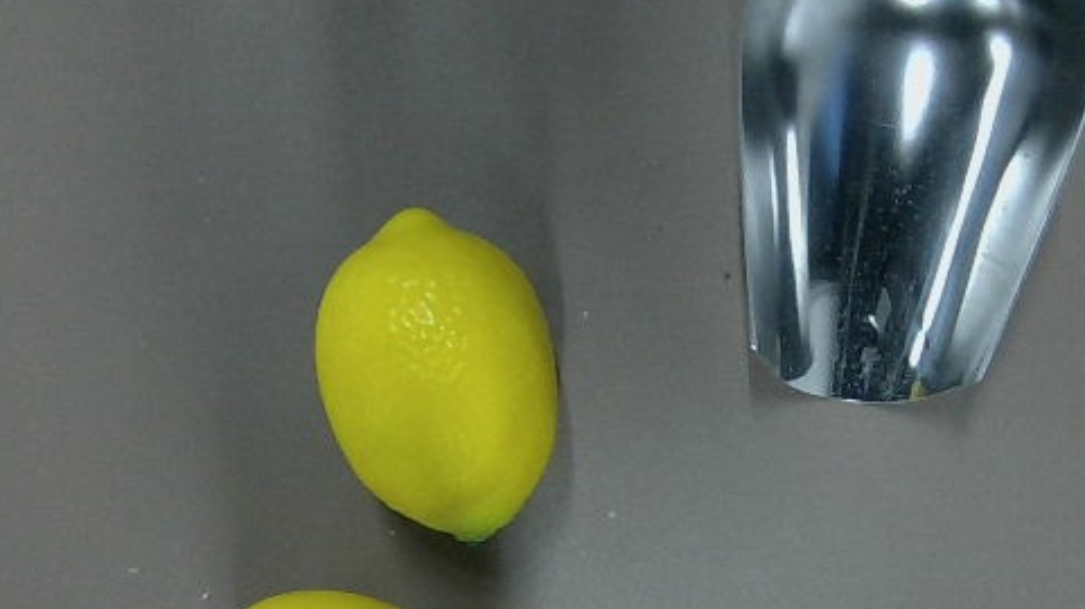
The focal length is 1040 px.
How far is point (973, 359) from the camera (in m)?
0.310
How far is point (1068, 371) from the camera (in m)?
0.328
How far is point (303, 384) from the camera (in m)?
0.332
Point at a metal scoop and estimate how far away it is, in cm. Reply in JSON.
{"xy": [923, 48], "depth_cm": 28.4}
